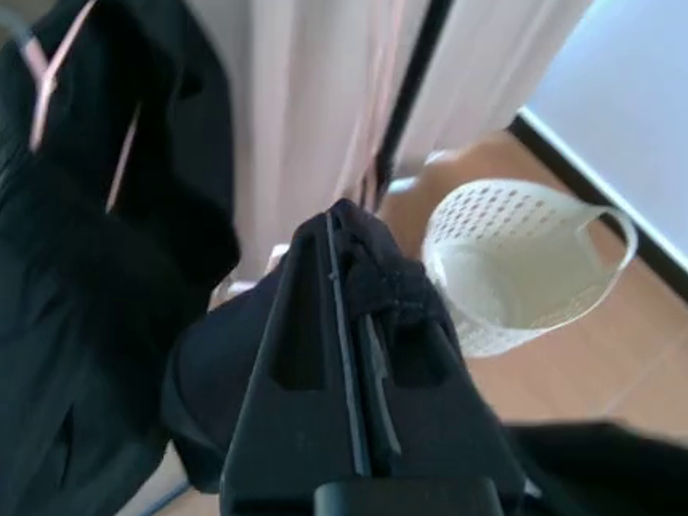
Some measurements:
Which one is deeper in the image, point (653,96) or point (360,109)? point (653,96)
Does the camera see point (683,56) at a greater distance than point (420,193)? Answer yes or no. No
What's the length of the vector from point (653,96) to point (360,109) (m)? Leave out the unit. 0.81
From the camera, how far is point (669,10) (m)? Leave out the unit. 1.20
